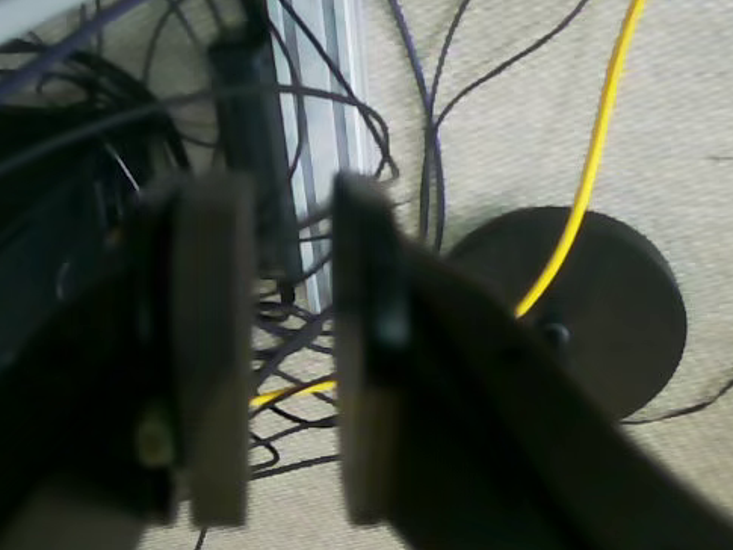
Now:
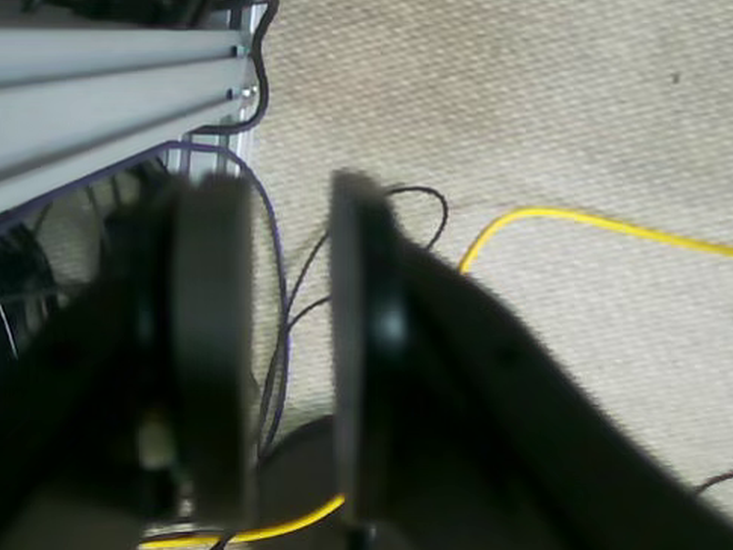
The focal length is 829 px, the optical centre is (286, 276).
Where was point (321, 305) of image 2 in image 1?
[465, 96]
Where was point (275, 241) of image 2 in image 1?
[403, 31]
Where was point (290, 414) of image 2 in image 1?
[458, 220]
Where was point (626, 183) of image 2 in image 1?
out of view
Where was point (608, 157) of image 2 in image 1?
out of view
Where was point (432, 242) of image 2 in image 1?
out of view
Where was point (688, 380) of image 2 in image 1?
out of view
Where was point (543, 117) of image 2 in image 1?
out of view
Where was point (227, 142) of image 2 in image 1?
out of view
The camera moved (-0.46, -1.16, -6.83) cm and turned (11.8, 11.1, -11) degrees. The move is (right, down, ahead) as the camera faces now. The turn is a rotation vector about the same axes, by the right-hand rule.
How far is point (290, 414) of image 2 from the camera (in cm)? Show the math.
In image 1: (458, 220)
Lens distortion: small
With the camera's turn undone = (458, 220) rotated by (-11.8, -11.1, 11) degrees = (287, 409)
Shift in y = 409 - 414 = -5 px, too small to triangulate
Estimated depth ≈ 74.7 cm
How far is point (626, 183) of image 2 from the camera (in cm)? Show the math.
In image 1: out of view, so can't triangulate
Estimated depth ≈ 65.4 cm
